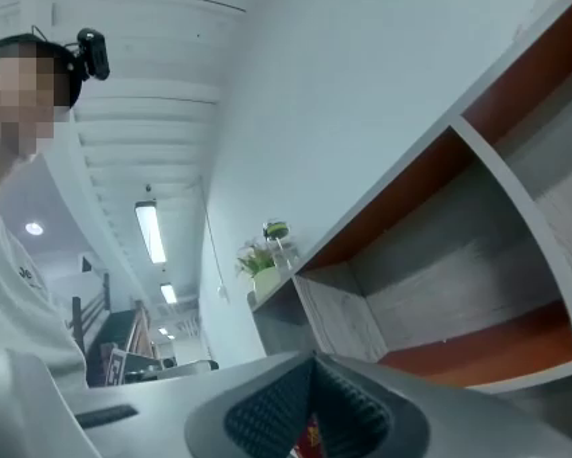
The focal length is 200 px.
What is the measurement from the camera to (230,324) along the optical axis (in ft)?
5.070

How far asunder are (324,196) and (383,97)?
0.243m

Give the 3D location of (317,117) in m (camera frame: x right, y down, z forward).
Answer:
(0.070, -0.275, 0.461)

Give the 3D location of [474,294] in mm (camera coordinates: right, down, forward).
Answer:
(249, 87, 191)

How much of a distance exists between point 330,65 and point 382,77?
0.170 meters

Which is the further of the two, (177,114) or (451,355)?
(177,114)

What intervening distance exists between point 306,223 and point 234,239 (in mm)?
722

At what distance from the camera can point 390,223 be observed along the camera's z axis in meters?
0.294

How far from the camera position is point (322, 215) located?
0.470m

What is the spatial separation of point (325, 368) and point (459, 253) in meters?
0.252

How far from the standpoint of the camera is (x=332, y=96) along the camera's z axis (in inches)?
16.11

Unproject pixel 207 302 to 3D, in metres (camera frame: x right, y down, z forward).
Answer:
(-1.093, 0.989, 2.632)

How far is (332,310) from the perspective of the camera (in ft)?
1.064

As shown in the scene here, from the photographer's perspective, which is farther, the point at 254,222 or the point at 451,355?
the point at 254,222

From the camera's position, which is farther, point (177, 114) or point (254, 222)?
point (177, 114)

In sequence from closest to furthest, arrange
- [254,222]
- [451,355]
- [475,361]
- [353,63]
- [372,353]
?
[475,361], [451,355], [372,353], [353,63], [254,222]

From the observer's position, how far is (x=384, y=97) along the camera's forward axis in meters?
0.297

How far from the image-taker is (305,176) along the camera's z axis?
522 mm

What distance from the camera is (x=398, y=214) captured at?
268 mm

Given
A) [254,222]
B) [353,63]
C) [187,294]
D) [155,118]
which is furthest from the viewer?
[187,294]

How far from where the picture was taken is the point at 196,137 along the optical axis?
172.6cm

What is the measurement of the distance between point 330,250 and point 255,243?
0.339 metres

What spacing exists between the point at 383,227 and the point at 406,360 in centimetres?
21.6
